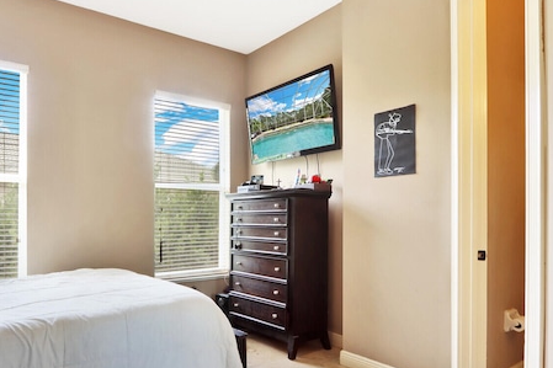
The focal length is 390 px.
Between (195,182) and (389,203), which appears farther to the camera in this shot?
(195,182)

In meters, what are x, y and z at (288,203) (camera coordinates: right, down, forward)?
(0.08, 0.16, 2.96)

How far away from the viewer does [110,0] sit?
3136mm

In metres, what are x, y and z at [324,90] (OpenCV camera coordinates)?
(0.37, -0.75, 3.28)

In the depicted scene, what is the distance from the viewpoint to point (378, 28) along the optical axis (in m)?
2.78

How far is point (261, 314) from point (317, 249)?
69 centimetres

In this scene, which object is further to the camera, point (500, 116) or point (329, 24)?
point (329, 24)

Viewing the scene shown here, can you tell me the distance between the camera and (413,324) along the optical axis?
2435mm

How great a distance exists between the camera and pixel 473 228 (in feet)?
7.05

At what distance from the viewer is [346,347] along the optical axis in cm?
280

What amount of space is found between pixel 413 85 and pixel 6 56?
294cm

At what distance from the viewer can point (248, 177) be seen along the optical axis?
13.8 feet

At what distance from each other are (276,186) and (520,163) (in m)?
1.92

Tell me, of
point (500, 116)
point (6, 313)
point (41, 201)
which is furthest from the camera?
point (41, 201)

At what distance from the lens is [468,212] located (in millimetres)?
2160

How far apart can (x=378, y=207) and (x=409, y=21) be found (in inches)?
46.5

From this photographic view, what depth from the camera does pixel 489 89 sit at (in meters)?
2.38

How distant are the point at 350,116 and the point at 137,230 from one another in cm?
207

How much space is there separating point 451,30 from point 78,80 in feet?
9.02

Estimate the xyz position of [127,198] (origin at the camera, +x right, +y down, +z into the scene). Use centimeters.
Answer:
(-135, 13, 335)

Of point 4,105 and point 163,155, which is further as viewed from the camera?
point 163,155

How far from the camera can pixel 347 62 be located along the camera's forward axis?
2.98 meters

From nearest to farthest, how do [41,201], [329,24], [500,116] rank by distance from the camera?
[500,116]
[41,201]
[329,24]
